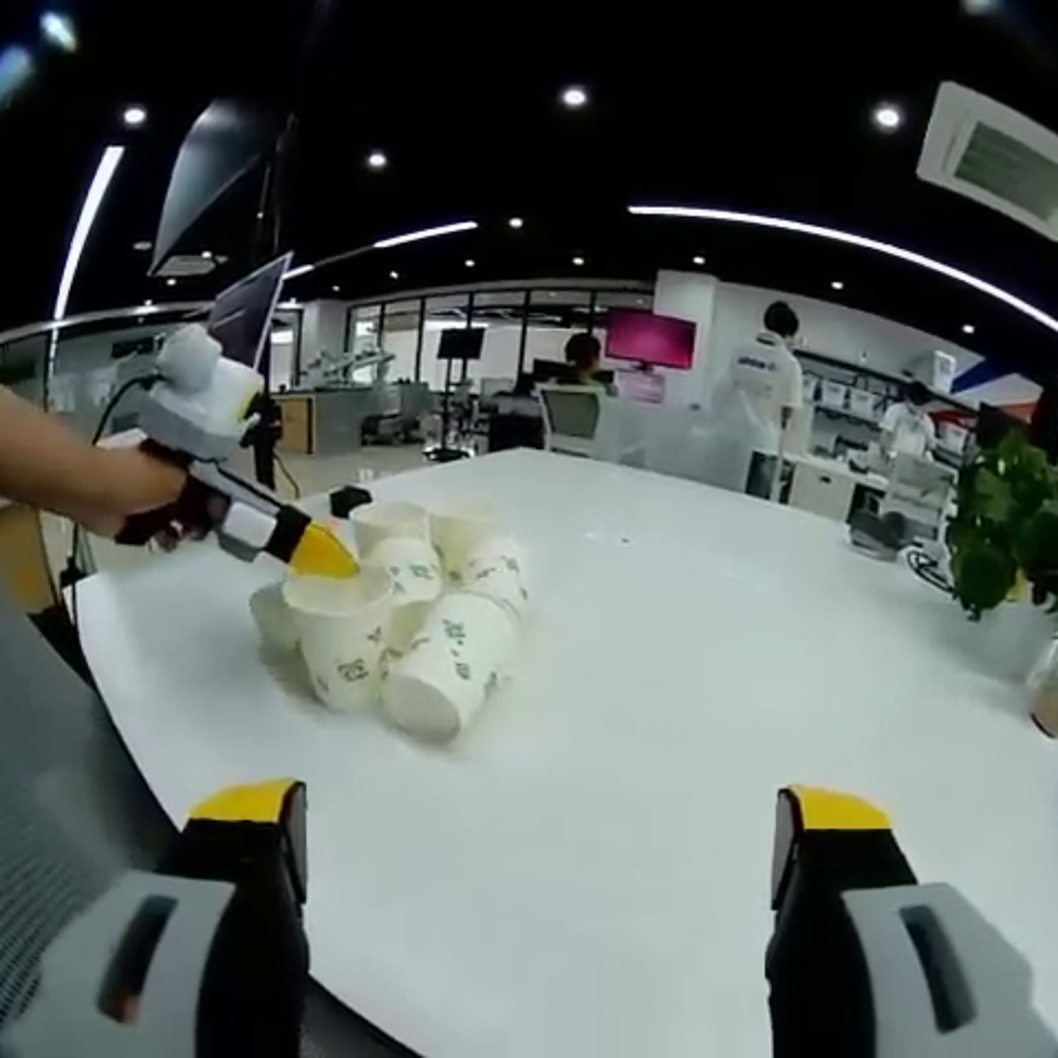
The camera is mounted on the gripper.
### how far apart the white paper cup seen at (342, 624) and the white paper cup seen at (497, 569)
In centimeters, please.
~14.9 centimetres

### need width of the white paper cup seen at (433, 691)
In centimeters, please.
~5.6 centimetres

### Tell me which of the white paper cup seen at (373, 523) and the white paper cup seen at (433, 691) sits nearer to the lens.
The white paper cup seen at (433, 691)

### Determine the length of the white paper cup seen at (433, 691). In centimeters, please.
~10.1 centimetres

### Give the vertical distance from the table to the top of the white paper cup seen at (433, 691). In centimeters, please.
~6.6 centimetres

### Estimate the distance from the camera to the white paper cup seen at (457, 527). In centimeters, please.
~41.8 centimetres

